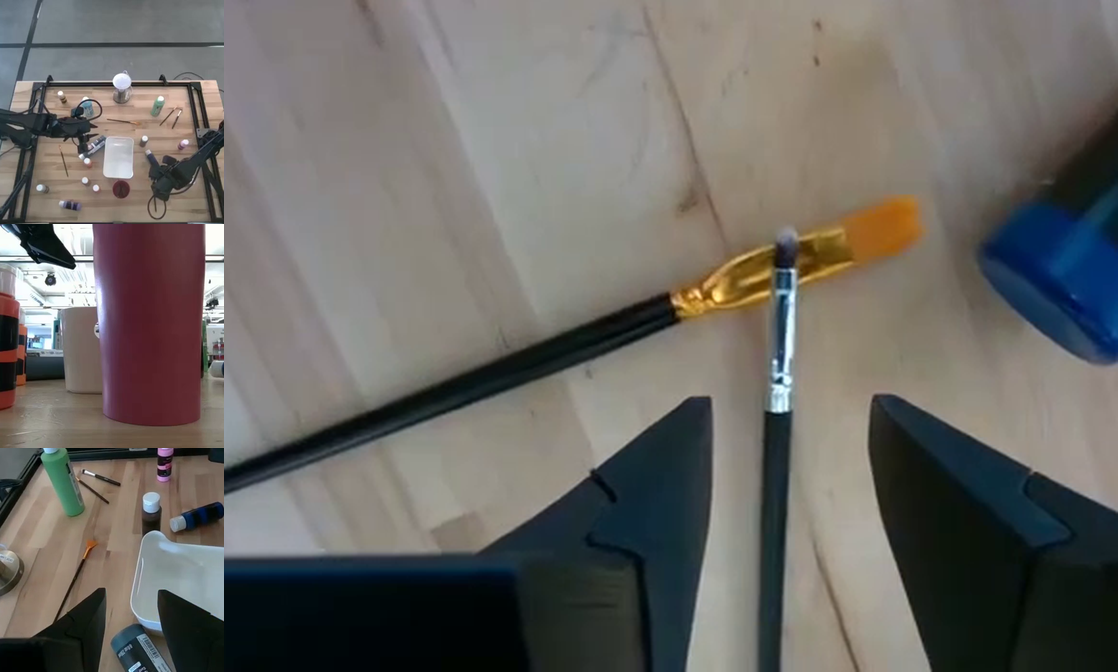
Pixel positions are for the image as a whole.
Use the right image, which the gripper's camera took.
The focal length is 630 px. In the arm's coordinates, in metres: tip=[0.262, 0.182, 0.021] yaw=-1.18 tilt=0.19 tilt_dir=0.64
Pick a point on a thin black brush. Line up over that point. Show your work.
Thin black brush: at (778, 364)
Going straight down, the gripper lands at: (801, 383)
Error right in the image ≈ -0.006 m
Error up in the image ≈ 0.005 m
Image right, in the arm's axes = (cos(yaw), sin(yaw)) = (cos(-1.18), sin(-1.18)) = (0.381, -0.925)
Image up, in the arm's axes = (-sin(yaw), cos(yaw)) = (0.925, 0.381)
Move = error right × image right + error up × image up = -0.006 × (0.381, -0.925) + 0.005 × (0.925, 0.381) = (0.002, 0.007) m
Target = tip + move = (0.262, 0.182) + (0.002, 0.007) = (0.264, 0.189) m
Length of the move = √(0.002² + 0.007²) = 0.007 m
Already lined up (within 0.02 m)? 0.007 < 0.02, so yes
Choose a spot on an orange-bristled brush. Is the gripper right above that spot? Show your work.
Orange-bristled brush: at (519, 372)
Going straight down, the gripper lands at: (801, 383)
Error right in the image ≈ -0.061 m
Error up in the image ≈ 0.002 m
Image right, in the arm's axes = (cos(yaw), sin(yaw)) = (cos(-1.18), sin(-1.18)) = (0.381, -0.925)
Image up, in the arm's axes = (-sin(yaw), cos(yaw)) = (0.925, 0.381)
Move = error right × image right + error up × image up = -0.061 × (0.381, -0.925) + 0.002 × (0.925, 0.381) = (-0.021, 0.057) m
Target = tip + move = (0.262, 0.182) + (-0.021, 0.057) = (0.241, 0.239) m
Length of the move = √((-0.021)² + 0.057²) = 0.061 m
Lined up (within 0.02 m)? 0.061 ≥ 0.02, so no
